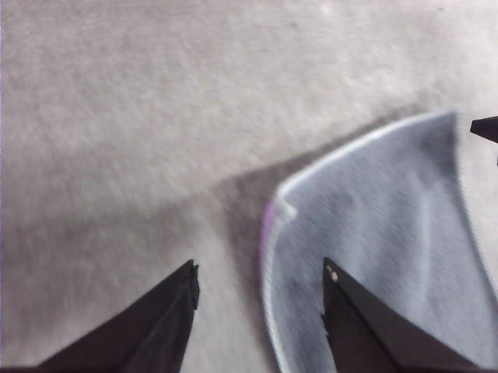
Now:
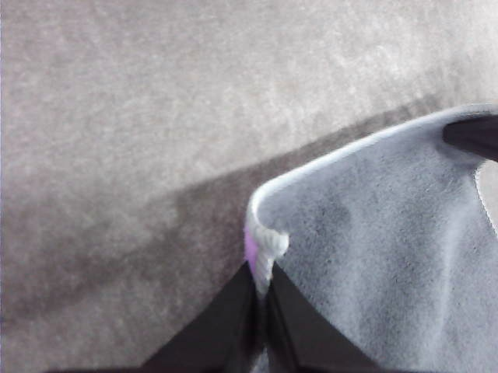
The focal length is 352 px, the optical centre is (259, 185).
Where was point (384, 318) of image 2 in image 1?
[381, 281]
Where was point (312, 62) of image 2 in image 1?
[328, 82]
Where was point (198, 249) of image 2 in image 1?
[252, 218]
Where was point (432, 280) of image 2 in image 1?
[417, 256]
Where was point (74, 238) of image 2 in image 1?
[176, 205]
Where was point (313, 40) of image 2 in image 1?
[328, 65]
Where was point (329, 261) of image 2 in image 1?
[341, 235]
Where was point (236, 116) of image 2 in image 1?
[275, 123]
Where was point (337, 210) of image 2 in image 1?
[346, 198]
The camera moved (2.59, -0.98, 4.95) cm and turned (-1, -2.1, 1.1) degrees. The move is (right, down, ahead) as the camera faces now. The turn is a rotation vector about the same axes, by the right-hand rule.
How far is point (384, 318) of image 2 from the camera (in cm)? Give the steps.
In image 1: (381, 281)
Lens distortion: small
With the camera's turn undone = (381, 281) rotated by (1, 2.1, -1.1) degrees = (397, 273)
Disparity in y = 273 − 318 = -45 px
Pixels from centre = 273 − 185 = 88 px
Depth = (focal length × move down − pixels from centre × move ahead) / disparity = (352 × (-0.98) − 88 × 4.95) / (-45) = (-344.96 − 435.6) / (-45) = -780.56 / (-45) = 17.3 cm
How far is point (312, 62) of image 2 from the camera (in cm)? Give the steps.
In image 1: (328, 82)
Lens distortion: small
With the camera's turn undone = (328, 82) rotated by (1, 2.1, -1.1) degrees = (340, 73)
Disparity in x = 340 − 312 = 28 px
Pixels from centre = 340 − 259 = 81 px
Depth = (focal length × move right − pixels from centre × move ahead) / disparity = (352 × 2.59 − 81 × 4.95) / 28 = (911.68 − 400.95) / 28 = 510.73 / 28 = 18.2 cm
